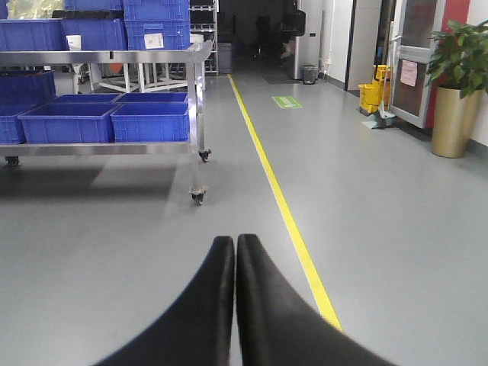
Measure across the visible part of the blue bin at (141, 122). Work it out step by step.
Real size: about 36.4 cm
Endpoints: (113, 122), (188, 122)
Size in the image = 188 - 113 = 75 px
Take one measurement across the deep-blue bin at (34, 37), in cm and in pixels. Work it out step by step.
Real size: about 15.2 cm
Endpoints: (34, 20), (34, 50)
Size in the image = 50 - 20 = 30 px
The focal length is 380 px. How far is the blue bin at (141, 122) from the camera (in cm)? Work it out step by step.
Depth = focal length * real size / size in the image = 380 * 36.4 / 75 = 184.4 cm
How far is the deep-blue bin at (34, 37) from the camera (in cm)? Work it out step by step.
Depth = focal length * real size / size in the image = 380 * 15.2 / 30 = 192.5 cm
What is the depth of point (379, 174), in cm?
251.9
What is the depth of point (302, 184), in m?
2.382
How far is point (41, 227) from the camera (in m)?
1.869
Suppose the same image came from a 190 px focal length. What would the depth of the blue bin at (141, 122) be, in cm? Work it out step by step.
Depth = focal length * real size / size in the image = 190 * 36.4 / 75 = 92.2 cm
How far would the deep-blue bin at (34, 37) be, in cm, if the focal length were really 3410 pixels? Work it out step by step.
Depth = focal length * real size / size in the image = 3410 * 15.2 / 30 = 1727.7 cm
